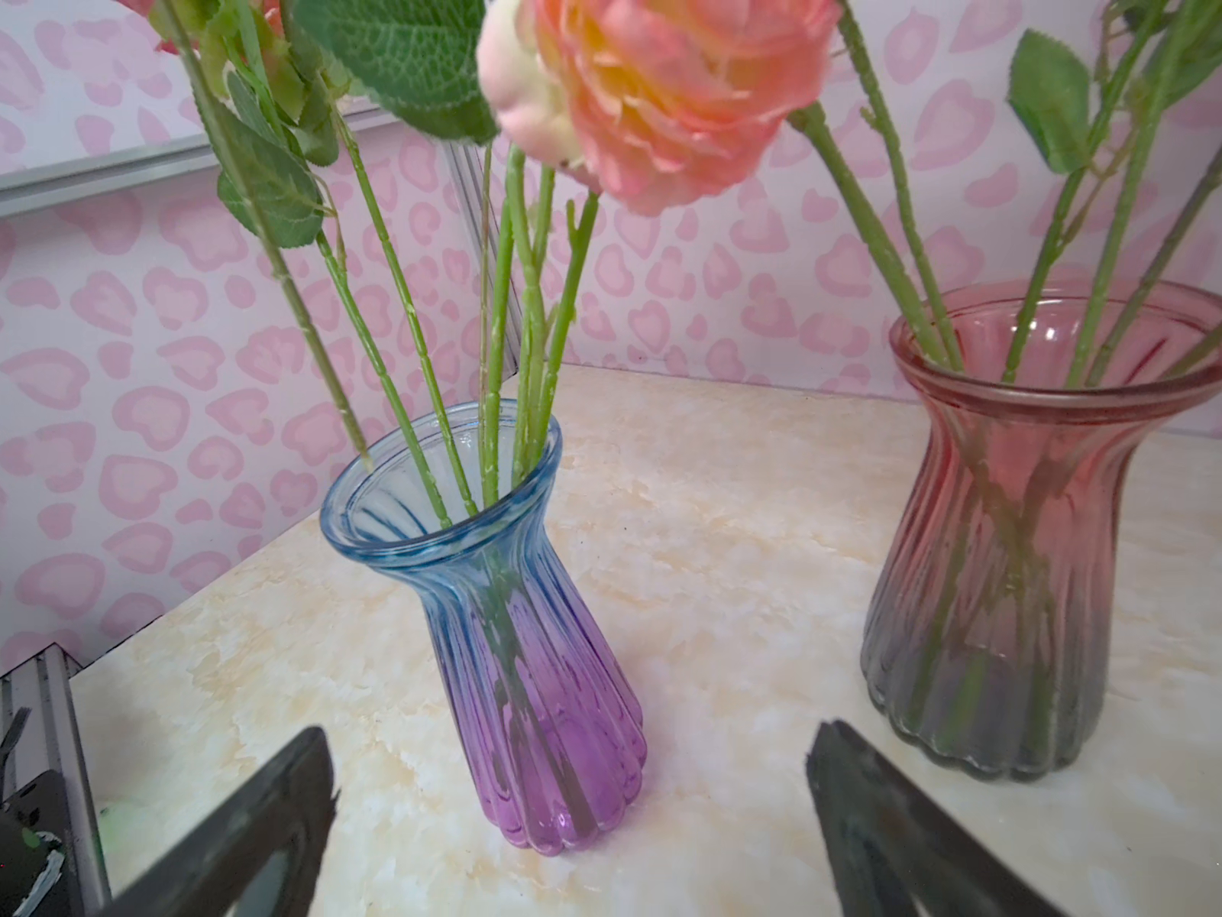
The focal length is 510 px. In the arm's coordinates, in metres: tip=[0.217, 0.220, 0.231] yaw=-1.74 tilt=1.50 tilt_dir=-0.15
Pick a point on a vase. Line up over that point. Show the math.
Vase: at (984, 657)
Where the gripper would land: below the picture
Gap right in the picture ≈ 0.158 m
Gap up in the picture ≈ 0.105 m
Picture right, in the arm's axes = (cos(yaw), sin(yaw)) = (cos(-1.74), sin(-1.74)) = (-0.168, -0.986)
Picture up, in the arm's axes = (-sin(yaw), cos(yaw)) = (0.986, -0.168)
Move = gap right × picture right + gap up × picture up = 0.158 × (-0.168, -0.986) + 0.105 × (0.986, -0.168) = (0.077, -0.173) m
Target = tip + move = (0.217, 0.220) + (0.077, -0.173) = (0.294, 0.047) m
Length of the move = √(0.077² + (-0.173)²) = 0.189 m
Lined up before moving (within 0.02 m)? 0.189 ≥ 0.02, so no
